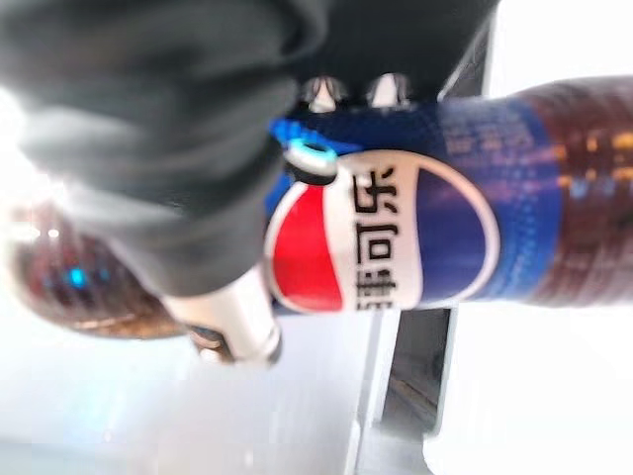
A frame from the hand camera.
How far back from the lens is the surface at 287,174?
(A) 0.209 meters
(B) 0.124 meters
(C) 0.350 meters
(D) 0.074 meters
D
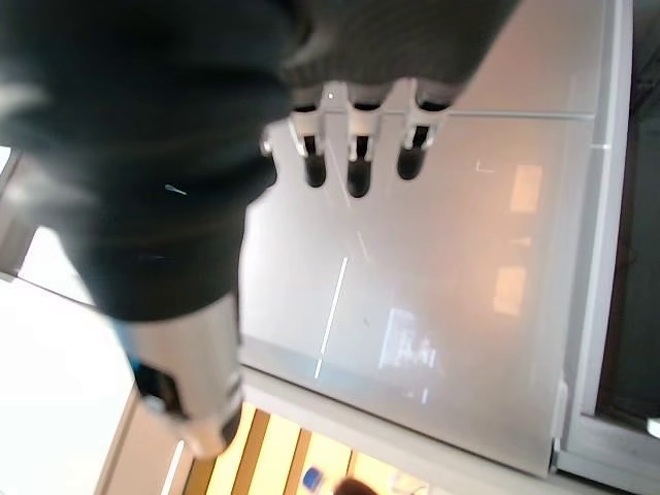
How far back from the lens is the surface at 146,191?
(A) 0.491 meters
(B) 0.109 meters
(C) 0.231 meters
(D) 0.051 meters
D
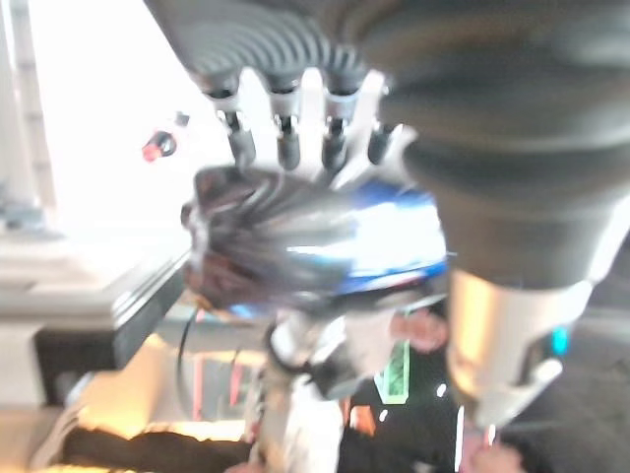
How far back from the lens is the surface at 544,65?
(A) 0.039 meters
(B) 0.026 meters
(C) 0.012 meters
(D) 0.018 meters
A
